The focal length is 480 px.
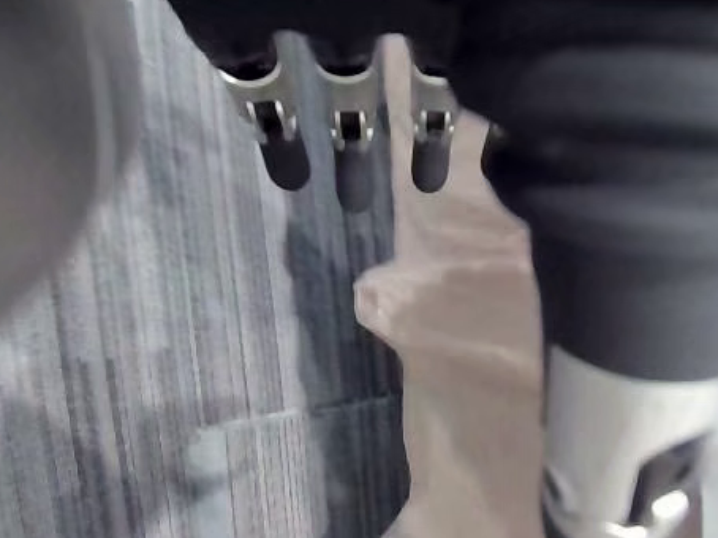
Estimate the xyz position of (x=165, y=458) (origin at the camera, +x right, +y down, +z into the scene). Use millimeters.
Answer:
(-219, 216, 572)

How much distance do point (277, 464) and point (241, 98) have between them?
1.757ft

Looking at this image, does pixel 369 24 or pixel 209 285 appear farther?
pixel 209 285

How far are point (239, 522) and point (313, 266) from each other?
31.6 cm

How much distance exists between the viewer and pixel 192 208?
57.9 centimetres

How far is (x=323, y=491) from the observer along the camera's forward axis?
0.589 m

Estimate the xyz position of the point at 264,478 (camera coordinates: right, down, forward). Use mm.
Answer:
(-111, 251, 588)

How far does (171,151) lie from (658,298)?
1.933 ft

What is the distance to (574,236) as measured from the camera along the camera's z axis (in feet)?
0.192

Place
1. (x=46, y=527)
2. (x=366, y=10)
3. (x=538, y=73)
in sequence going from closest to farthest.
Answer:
(x=538, y=73) → (x=366, y=10) → (x=46, y=527)

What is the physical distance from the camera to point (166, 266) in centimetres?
58.0

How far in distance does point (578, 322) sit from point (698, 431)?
26mm

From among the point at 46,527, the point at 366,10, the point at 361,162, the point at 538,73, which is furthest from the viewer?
the point at 46,527

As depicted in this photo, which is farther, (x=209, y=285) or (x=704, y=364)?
(x=209, y=285)

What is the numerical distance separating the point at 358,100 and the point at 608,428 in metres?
0.117

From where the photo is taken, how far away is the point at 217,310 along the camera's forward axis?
58.4 cm

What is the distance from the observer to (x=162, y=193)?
0.574m

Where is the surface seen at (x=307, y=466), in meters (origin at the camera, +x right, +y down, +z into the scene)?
(-0.061, 0.239, 0.589)

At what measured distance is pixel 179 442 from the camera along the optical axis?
22.71 inches

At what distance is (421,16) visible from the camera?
72 millimetres

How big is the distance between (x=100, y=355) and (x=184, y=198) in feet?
0.645

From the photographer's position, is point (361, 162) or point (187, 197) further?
point (187, 197)

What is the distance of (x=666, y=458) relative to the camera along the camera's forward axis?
0.069 meters
